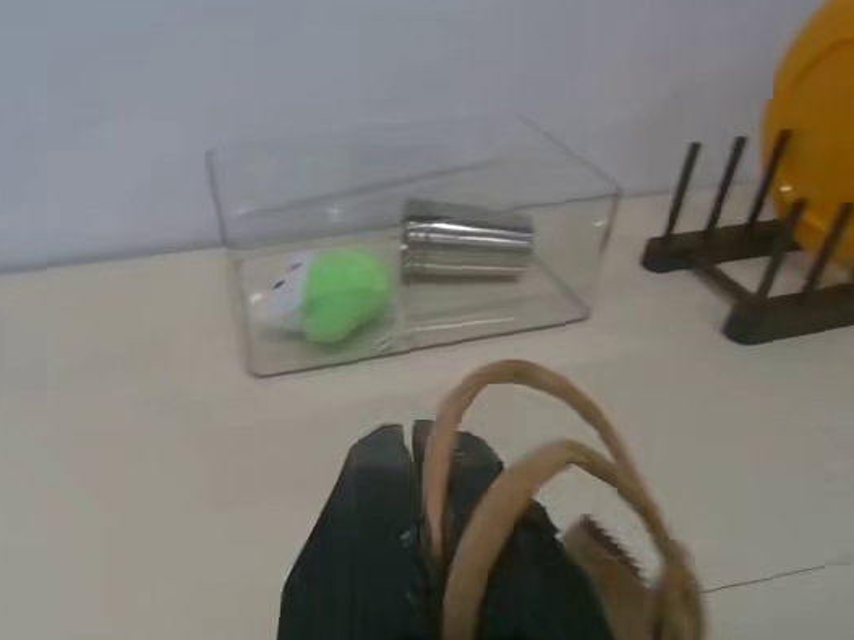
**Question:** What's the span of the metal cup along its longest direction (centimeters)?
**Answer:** ~9.3 cm

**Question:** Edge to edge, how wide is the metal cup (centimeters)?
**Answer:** ~5.1 cm

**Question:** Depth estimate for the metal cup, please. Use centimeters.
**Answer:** ~45.8 cm

